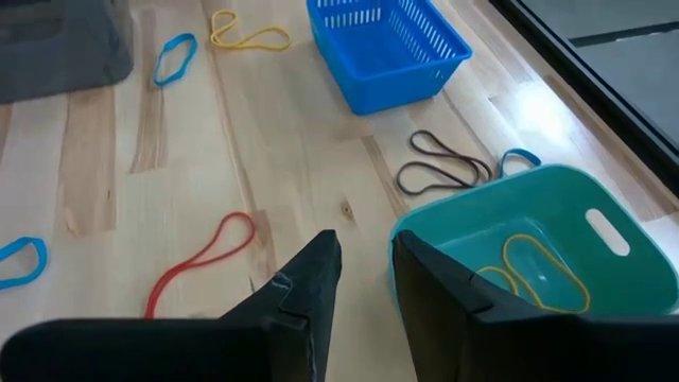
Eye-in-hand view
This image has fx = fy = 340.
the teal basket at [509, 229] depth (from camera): 0.264 meters
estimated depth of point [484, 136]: 0.319 meters
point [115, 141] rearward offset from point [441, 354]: 0.227 meters
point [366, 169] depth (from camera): 0.294 meters
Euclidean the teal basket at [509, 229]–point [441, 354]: 0.222 meters
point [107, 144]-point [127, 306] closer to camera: point [127, 306]
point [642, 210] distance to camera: 0.284 meters
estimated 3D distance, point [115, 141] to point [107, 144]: 0.006 meters
